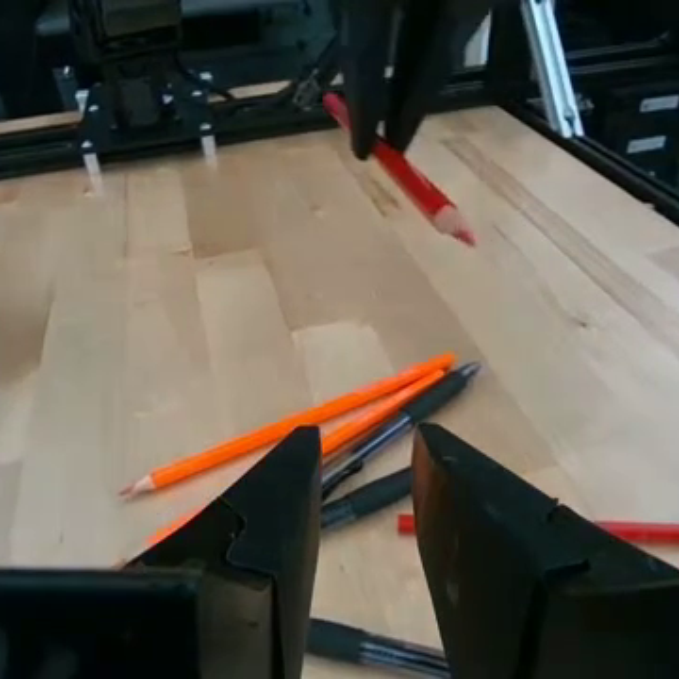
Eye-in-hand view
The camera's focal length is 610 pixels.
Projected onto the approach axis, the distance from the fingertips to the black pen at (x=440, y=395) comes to 7 inches.
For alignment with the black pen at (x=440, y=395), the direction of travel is right.
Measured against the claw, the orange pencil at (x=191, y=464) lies left.
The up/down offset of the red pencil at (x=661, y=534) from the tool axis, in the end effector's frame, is 4 inches down.
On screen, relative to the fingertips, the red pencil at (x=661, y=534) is lower.
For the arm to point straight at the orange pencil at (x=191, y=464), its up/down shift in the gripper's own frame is 3 inches down.
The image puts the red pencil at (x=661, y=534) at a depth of 9 inches.
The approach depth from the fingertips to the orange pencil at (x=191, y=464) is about 6 inches.
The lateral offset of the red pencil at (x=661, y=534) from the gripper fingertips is 5 inches right.
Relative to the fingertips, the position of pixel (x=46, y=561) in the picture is lower.
